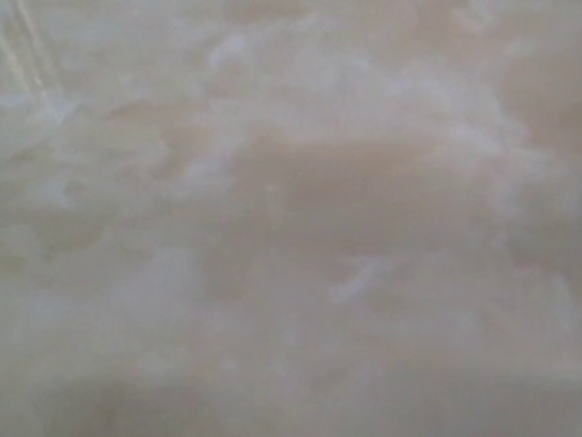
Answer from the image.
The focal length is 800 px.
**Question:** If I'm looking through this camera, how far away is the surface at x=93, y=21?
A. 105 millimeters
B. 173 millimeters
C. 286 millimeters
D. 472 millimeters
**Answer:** C

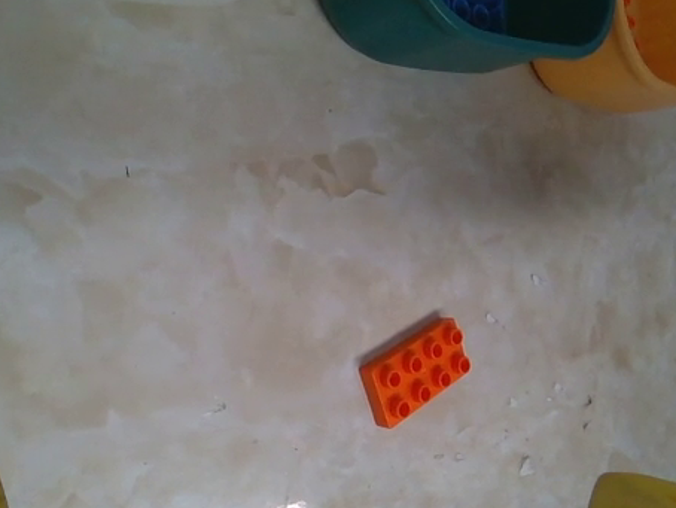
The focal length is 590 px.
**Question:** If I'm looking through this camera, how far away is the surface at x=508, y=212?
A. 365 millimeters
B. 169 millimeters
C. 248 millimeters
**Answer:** A

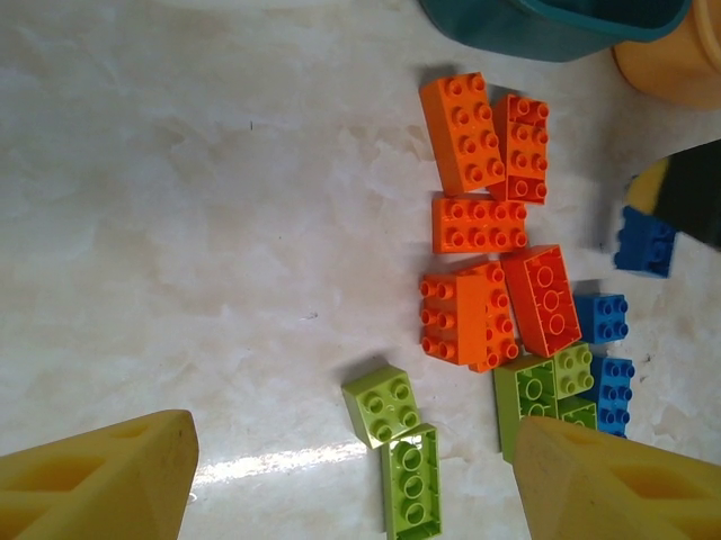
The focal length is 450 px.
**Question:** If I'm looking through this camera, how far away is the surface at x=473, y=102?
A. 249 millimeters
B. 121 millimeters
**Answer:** A

